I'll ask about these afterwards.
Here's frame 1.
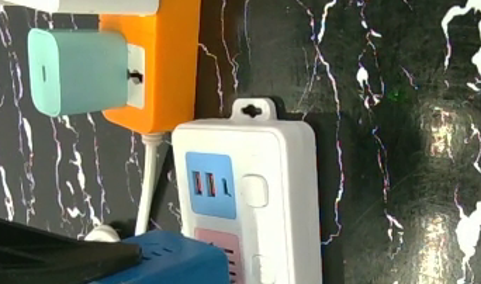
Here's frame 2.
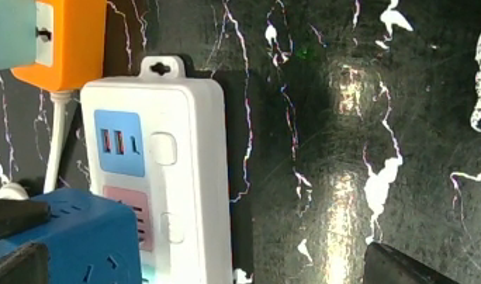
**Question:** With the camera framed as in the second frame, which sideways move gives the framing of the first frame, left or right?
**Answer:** Left.

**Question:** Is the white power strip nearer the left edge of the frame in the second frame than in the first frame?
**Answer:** Yes.

